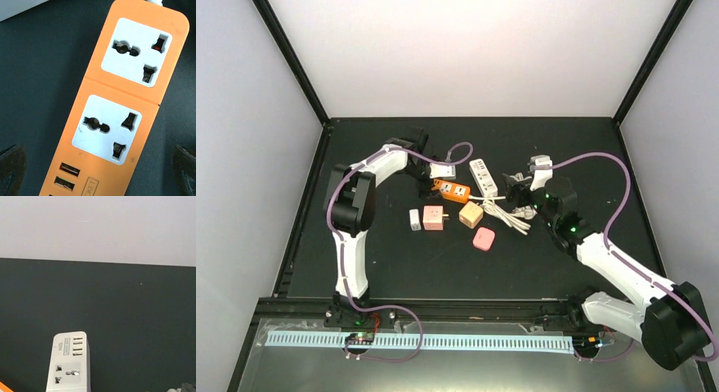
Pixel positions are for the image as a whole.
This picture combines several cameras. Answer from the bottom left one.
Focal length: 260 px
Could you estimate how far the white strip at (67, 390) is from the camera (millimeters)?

About 287 mm from the camera.

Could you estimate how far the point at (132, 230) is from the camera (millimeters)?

About 533 mm from the camera.

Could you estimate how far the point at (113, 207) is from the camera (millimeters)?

About 513 mm from the camera.

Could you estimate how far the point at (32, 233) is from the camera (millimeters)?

About 603 mm from the camera.

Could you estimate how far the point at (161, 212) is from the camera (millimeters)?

About 496 mm from the camera.

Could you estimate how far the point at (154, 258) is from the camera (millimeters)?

About 561 mm from the camera.

